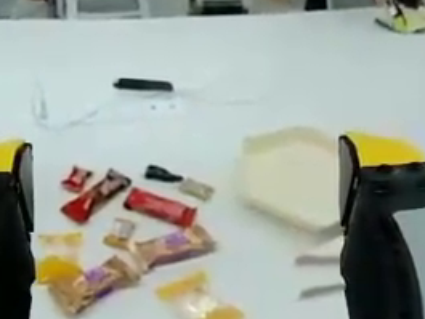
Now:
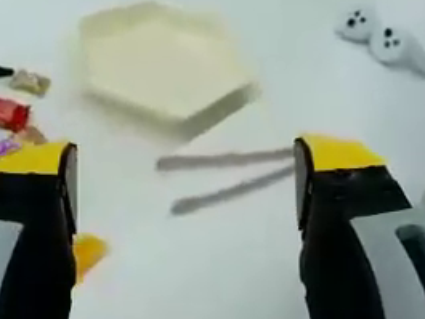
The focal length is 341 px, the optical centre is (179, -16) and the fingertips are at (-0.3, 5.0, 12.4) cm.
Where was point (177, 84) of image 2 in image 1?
[316, 197]
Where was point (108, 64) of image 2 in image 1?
[262, 177]
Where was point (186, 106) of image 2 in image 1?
[322, 216]
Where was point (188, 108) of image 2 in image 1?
[323, 218]
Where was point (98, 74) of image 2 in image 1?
[254, 185]
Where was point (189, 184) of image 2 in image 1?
[318, 277]
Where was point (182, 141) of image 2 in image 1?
[315, 244]
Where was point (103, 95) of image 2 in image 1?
[257, 203]
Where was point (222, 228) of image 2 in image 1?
[336, 310]
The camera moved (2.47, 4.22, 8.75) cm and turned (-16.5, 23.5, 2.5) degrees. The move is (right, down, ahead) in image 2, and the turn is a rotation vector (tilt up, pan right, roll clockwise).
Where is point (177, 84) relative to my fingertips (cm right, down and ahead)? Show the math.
Same point in image 1: (316, 197)
Lens distortion: too large to triangulate
Depth by eye ≈ 36.3 cm
Right of the camera ≈ -0.3 cm
Down from the camera ≈ 11.0 cm
From the fingertips = (right, down, depth) - fingertips = (-0.3, 11.0, 36.3) - (-0.3, 5.0, 12.4) = (0.0, 6.0, 23.9) cm
Between the fingers? no
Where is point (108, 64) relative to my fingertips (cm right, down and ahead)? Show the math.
Same point in image 1: (262, 177)
Lens distortion: too large to triangulate
Depth by eye ≈ 37.6 cm
Right of the camera ≈ -8.2 cm
Down from the camera ≈ 9.2 cm
From the fingertips = (right, down, depth) - fingertips = (-8.2, 9.2, 37.6) - (-0.3, 5.0, 12.4) = (-7.9, 4.2, 25.2) cm
Between the fingers? no
